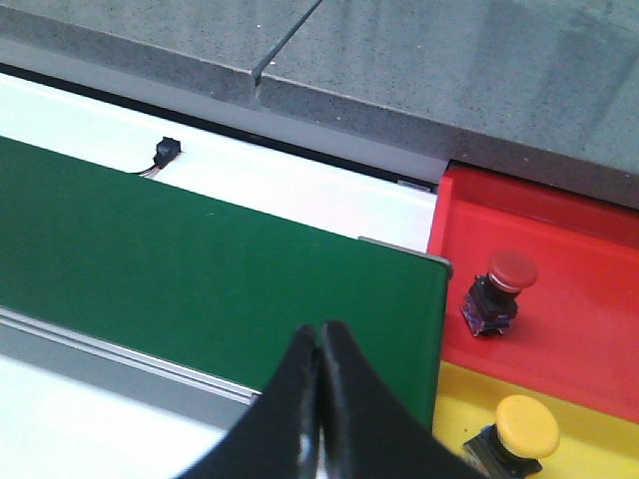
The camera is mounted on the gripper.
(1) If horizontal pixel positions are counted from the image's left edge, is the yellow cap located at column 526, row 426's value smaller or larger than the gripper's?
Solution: Larger.
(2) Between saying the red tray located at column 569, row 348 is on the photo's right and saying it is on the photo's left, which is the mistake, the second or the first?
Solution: The second.
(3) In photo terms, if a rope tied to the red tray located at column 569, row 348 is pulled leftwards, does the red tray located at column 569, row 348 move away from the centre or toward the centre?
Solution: Toward the centre.
